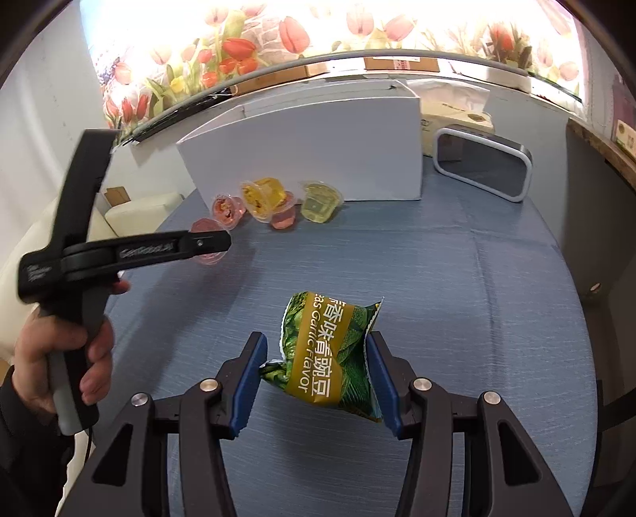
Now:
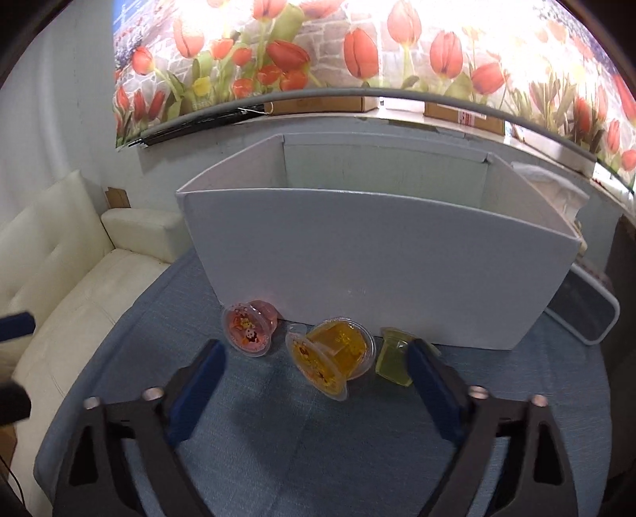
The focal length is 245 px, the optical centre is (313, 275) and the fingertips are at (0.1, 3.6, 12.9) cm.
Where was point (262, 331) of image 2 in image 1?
[234, 208]
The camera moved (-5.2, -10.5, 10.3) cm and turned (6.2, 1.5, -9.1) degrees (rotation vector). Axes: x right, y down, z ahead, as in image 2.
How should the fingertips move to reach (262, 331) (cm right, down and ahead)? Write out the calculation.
Match in image 1: (234, 208)
Lens distortion: too large to triangulate
Estimated depth ≈ 17.0 cm
Right of the camera ≈ -3.7 cm
Down from the camera ≈ 4.1 cm
From the fingertips = (right, down, depth) - fingertips = (-3.7, 4.1, 17.0) - (0.1, 3.6, 12.9) = (-3.8, 0.5, 4.1) cm
Between the fingers? no
